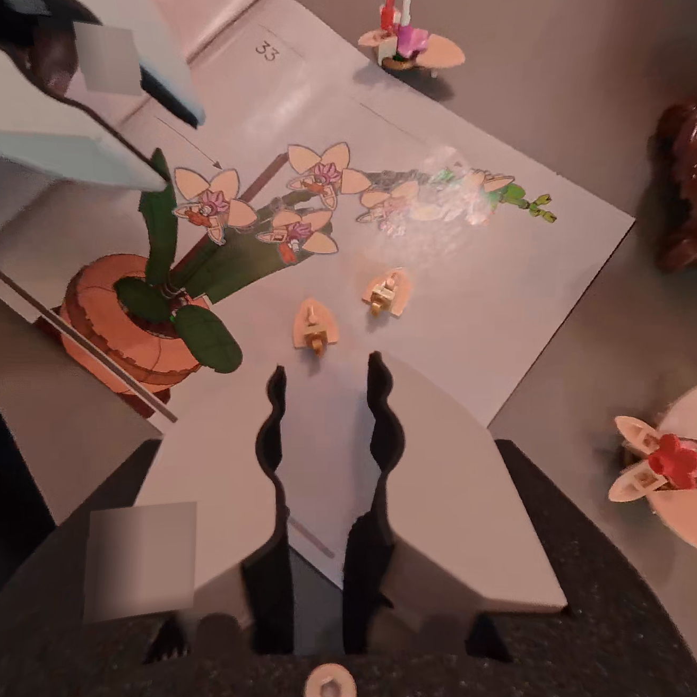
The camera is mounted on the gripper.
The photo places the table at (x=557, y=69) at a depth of 20.5 cm.
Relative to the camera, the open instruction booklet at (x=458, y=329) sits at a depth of 16.1 cm.
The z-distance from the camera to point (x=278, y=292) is 16.7 cm.
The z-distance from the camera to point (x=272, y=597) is 7.0 cm.
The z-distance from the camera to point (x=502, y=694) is 4.5 cm.
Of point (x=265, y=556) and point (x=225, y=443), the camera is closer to point (x=265, y=556).
